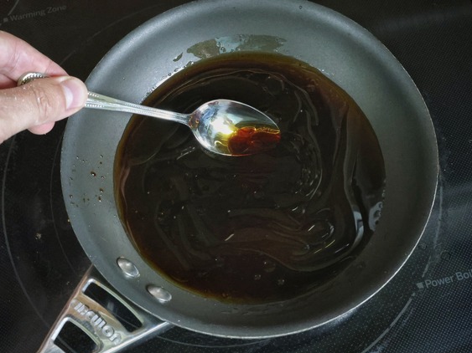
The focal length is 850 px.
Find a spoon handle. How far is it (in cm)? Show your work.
Pixel: (116, 104)
Opposite edges: (19, 79), (187, 122)
Apparent size = sqrt((187 - 19)^2 + (122 - 79)^2) = 173 px
Physical size ≈ 9.2 cm
Depth = focal length * physical size / apparent size = 850 * 9.2 / 173 = 45.2 cm
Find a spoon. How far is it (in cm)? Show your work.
Pixel: (204, 120)
Opposite edges: (18, 80), (279, 138)
Apparent size = sqrt((279 - 18)^2 + (138 - 80)^2) = 267 px
Physical size ≈ 15.3 cm
Depth = focal length * physical size / apparent size = 850 * 15.3 / 267 = 48.7 cm
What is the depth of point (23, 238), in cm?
47.2
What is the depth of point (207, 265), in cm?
45.4
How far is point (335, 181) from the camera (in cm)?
46.5
